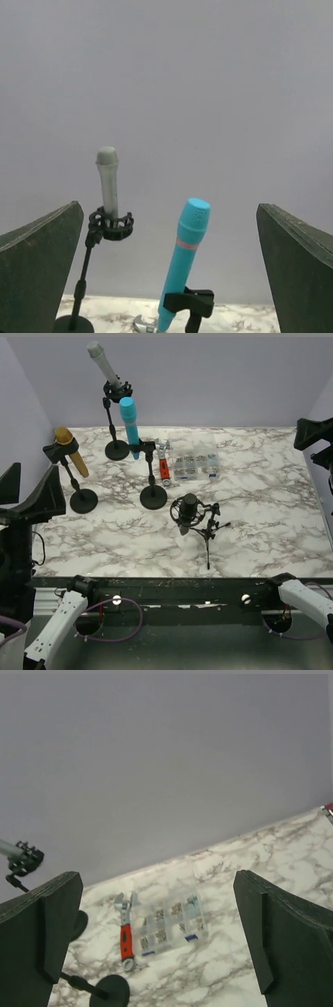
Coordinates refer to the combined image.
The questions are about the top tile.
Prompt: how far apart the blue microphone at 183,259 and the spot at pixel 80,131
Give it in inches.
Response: 17.8 in.

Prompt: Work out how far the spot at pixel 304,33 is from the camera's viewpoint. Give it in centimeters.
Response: 81.8 cm.

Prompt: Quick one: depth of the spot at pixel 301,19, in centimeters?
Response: 80.6 cm.

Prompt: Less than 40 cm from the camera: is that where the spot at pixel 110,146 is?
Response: Nope.

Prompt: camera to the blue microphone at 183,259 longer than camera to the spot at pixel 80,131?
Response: Nope.

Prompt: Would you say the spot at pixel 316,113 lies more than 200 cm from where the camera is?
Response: Nope.

